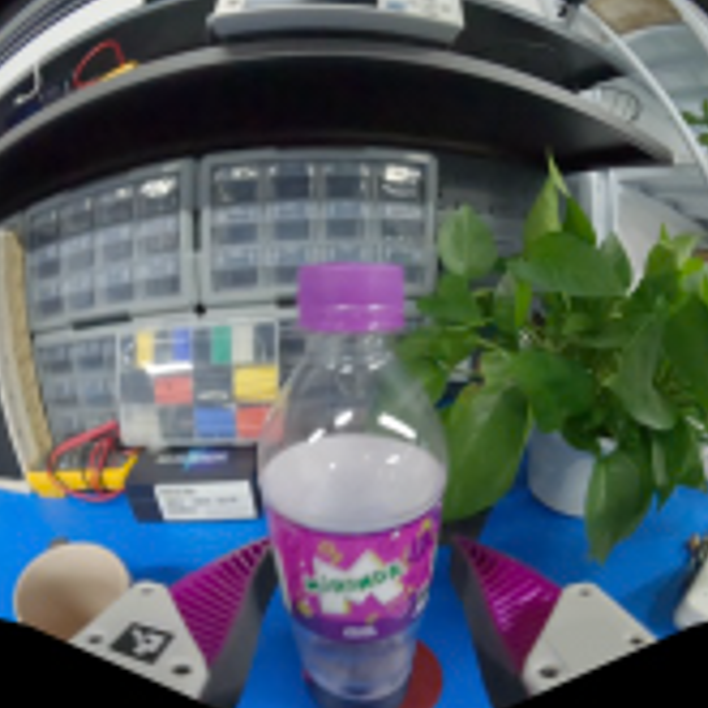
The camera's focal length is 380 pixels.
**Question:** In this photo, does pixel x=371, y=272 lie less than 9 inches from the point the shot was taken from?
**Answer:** Yes.

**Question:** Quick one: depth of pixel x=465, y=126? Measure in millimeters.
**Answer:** 446 millimeters or so.

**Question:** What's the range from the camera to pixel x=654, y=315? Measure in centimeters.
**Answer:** Its depth is about 14.0 centimeters.

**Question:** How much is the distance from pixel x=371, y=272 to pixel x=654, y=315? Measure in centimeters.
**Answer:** About 15.1 centimeters, straight-line.

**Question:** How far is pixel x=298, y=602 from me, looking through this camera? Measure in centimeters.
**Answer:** About 10.7 centimeters.

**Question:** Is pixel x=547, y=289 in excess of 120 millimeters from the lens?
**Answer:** Yes.

